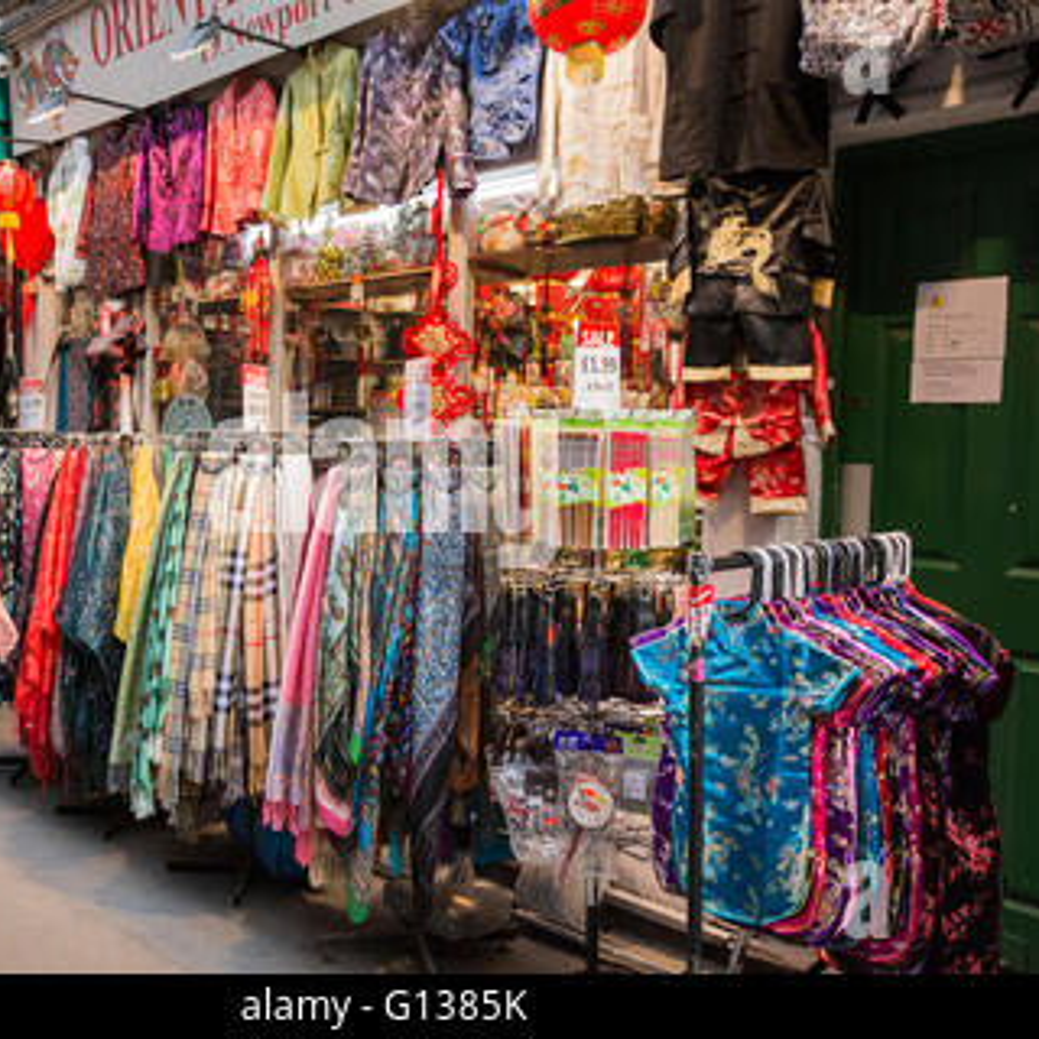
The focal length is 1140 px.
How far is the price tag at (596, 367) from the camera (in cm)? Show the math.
Opposite edges: (596, 322), (596, 412)
Physical span ≈ 23.5 cm
Span in the image = 412 − 322 = 90 px
Distance = focal length × physical span / span in the image = 1140 × 23.5 / 90 = 297.7 cm
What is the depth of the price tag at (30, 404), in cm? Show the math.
Opposite edges: (32, 377), (31, 431)
Physical span ≈ 28.8 cm
Span in the image = √((32 − 31)² + (431 − 377)²) = 54 px
Distance = focal length × physical span / span in the image = 1140 × 28.8 / 54 = 608.0 cm
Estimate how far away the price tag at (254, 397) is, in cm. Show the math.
Opposite edges: (255, 363), (256, 432)
Physical span ≈ 23.4 cm
Span in the image = √((256 − 255)² + (432 − 363)²) = 69 px
Distance = focal length × physical span / span in the image = 1140 × 23.4 / 69 = 386.6 cm
